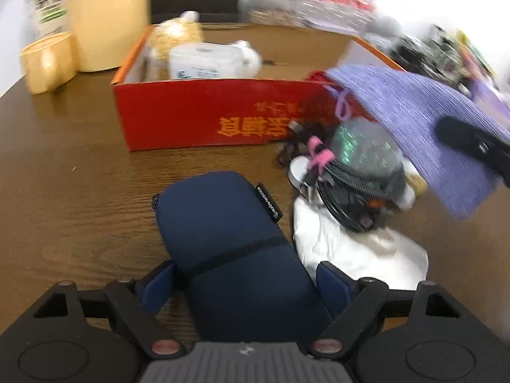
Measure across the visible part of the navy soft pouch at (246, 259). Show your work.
Physical size ≈ 6.2 cm
Edge pixels: (185, 292), (285, 239)
Size in pixels = √((285 − 185)² + (292 − 239)²) = 113 px
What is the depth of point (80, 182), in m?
0.214
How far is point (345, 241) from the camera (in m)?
0.180
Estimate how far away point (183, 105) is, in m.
0.214
